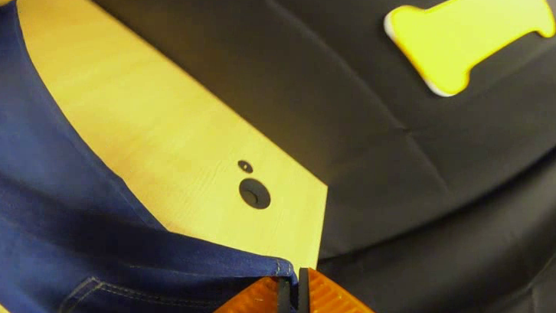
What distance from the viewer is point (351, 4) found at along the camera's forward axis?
232 mm

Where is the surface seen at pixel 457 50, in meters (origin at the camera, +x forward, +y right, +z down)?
(0.219, 0.223, -0.154)

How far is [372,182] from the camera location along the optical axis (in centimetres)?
42.7

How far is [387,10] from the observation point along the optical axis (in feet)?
0.723

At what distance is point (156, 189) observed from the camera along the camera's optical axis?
0.253m

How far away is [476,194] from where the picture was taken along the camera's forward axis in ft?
1.177

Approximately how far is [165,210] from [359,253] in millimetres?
475

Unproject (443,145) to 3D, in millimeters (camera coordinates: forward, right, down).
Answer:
(326, 262, -22)

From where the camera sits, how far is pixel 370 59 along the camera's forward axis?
0.277 meters

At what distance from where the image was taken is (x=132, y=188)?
0.231 metres

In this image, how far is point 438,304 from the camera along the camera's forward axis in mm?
323

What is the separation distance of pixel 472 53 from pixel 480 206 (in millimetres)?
340

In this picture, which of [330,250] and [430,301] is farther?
[330,250]

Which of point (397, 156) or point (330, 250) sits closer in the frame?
point (397, 156)

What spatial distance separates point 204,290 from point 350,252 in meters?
0.497

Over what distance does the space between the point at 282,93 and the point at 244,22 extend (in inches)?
5.36

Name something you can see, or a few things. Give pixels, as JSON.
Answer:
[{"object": "waist", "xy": [228, 265]}]

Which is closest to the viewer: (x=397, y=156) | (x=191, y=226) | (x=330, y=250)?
(x=191, y=226)
